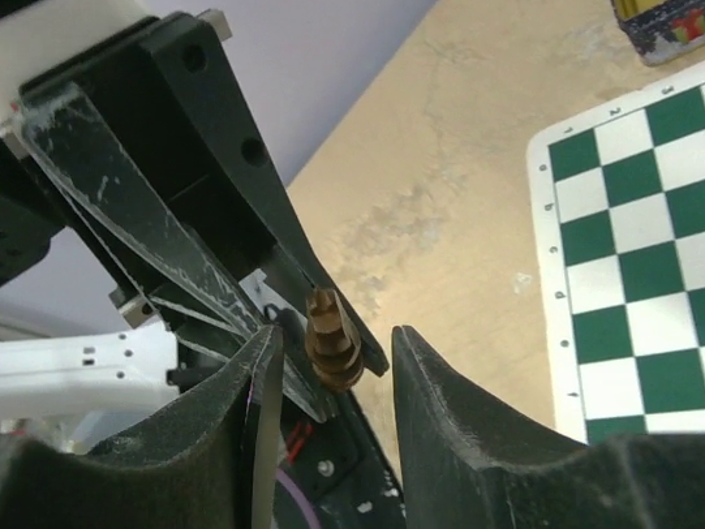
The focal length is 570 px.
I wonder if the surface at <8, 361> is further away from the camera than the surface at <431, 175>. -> no
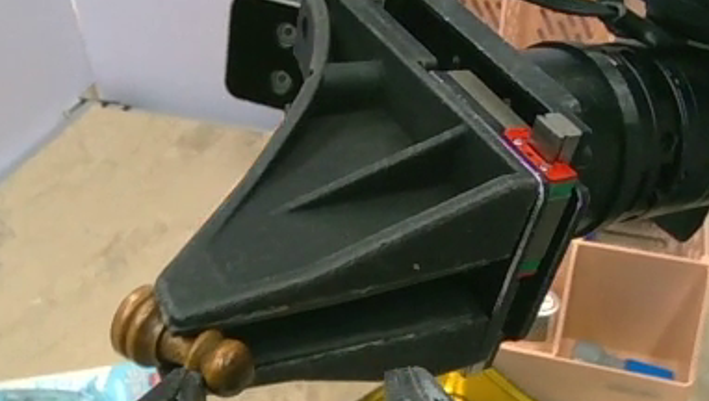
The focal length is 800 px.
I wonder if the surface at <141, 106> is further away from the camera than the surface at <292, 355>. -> yes
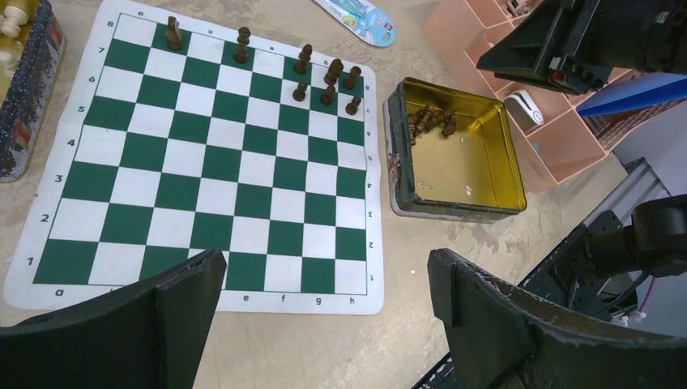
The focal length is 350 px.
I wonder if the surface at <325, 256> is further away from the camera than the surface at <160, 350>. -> yes
